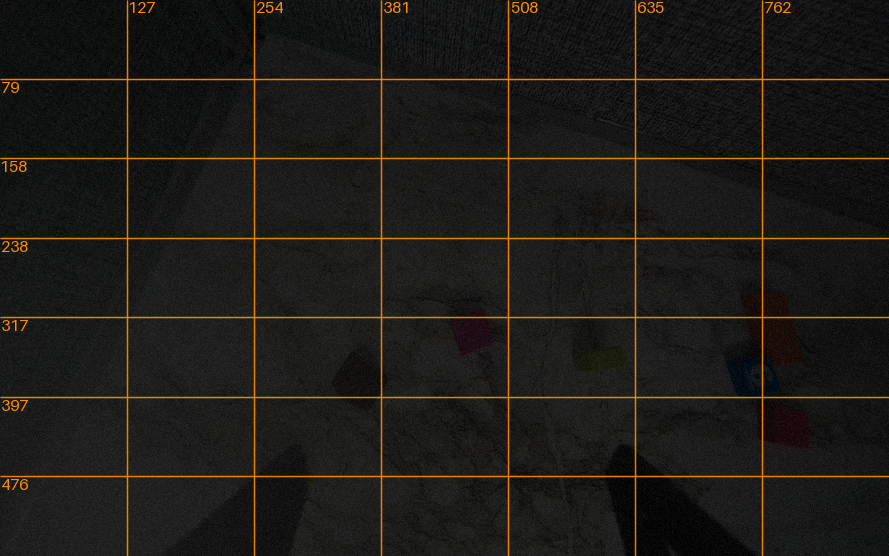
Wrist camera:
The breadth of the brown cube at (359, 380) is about 38 millimeters.
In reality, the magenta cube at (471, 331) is 31 millimeters wide.
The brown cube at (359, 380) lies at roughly 246 millimeters from the camera.
